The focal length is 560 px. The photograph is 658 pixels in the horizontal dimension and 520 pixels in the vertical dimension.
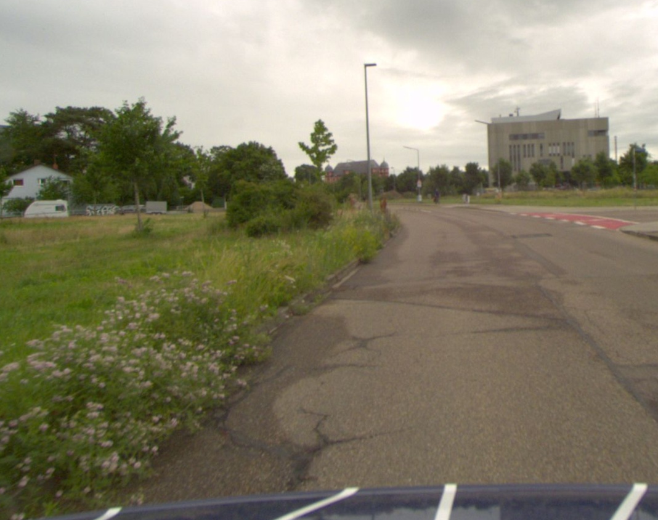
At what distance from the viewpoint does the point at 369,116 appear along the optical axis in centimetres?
2775

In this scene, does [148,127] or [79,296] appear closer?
[79,296]

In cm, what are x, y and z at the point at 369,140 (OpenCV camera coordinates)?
(223, -598, 2788)

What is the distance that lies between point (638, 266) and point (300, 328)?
777cm

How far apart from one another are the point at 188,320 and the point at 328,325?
8.03 ft

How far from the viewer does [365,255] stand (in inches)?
547

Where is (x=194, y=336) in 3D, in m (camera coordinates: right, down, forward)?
(-1.12, 0.67, 5.59)

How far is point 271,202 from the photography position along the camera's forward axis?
23.8m

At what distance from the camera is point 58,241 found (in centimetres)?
2516

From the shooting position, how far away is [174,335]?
216 inches

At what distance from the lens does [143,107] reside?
23179 mm

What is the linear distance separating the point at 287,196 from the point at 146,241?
18.7 ft

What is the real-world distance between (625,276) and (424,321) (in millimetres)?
5203

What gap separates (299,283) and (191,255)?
8.55 metres

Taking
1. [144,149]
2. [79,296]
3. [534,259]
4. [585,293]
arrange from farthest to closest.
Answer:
[144,149] > [534,259] > [79,296] > [585,293]

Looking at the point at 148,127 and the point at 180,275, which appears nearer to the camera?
the point at 180,275

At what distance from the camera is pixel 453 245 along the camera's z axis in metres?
17.3

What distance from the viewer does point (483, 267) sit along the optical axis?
41.7 ft

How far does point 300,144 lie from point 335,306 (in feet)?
71.1

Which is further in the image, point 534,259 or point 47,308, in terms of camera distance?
point 534,259

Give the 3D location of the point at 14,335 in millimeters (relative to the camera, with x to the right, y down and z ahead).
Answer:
(-3257, 767, 7126)

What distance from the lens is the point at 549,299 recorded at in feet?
27.7

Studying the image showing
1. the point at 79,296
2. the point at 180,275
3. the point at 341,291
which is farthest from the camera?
the point at 180,275
